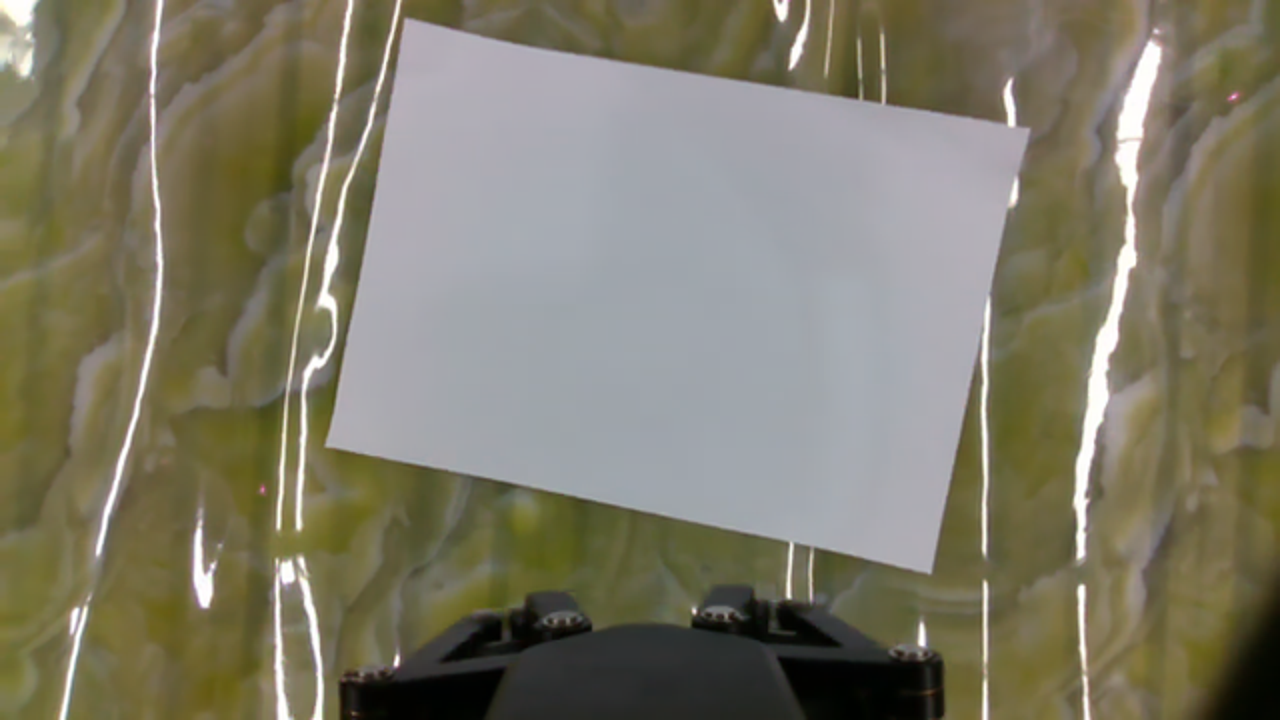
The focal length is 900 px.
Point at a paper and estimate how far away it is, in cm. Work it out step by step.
Pixel: (683, 251)
Opposite edges: (371, 224), (976, 351)
Size in the image = √((976 − 371)² + (351 − 224)²) = 618 px
Physical size ≈ 30.2 cm
Distance = focal length × physical size / size in the image = 900 × 30.2 / 618 = 44.0 cm
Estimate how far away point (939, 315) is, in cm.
43.6
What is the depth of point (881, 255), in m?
0.437
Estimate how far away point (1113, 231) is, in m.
0.439
